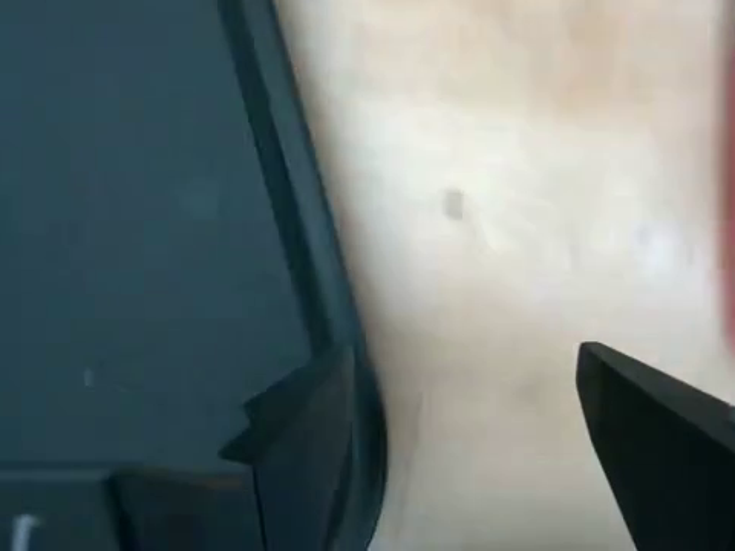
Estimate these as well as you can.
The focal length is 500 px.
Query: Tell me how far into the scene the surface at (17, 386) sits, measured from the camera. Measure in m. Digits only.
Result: 0.167
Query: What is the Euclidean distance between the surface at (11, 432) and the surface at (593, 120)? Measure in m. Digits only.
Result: 0.213
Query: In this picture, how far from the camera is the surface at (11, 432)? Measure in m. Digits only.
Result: 0.167
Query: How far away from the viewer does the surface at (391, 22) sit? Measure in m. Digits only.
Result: 0.172
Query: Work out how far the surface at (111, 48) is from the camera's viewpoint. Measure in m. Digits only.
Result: 0.167
